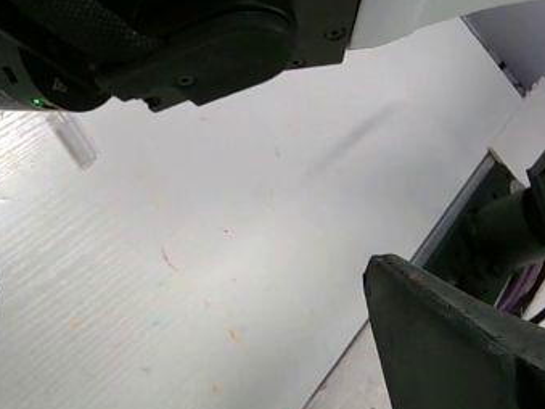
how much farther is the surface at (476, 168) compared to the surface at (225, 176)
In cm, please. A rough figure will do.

I'd say 19cm.

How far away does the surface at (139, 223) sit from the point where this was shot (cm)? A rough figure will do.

Roughly 40cm.

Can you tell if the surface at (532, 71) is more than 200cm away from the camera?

No.

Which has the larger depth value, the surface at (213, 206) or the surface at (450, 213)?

The surface at (450, 213) is the farther one.

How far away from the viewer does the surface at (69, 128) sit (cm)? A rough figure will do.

Looks like 39cm.

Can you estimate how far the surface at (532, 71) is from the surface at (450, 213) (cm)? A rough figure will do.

Estimated: 31cm.

